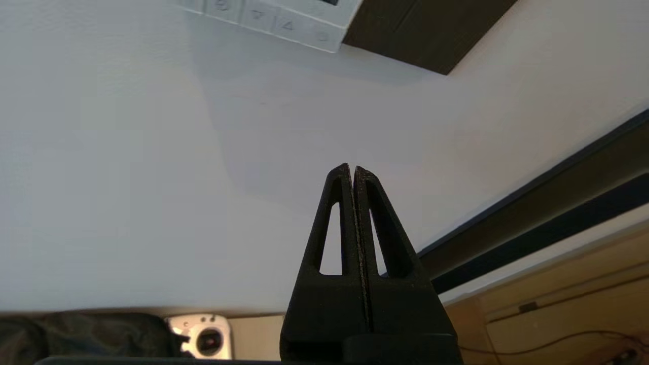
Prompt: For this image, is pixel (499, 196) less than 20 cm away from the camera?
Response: No

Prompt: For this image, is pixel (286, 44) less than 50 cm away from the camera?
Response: Yes

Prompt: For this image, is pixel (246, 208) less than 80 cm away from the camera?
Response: Yes

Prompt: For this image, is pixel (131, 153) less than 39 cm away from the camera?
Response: Yes

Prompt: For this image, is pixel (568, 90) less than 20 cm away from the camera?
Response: No

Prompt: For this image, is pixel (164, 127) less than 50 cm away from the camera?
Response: Yes

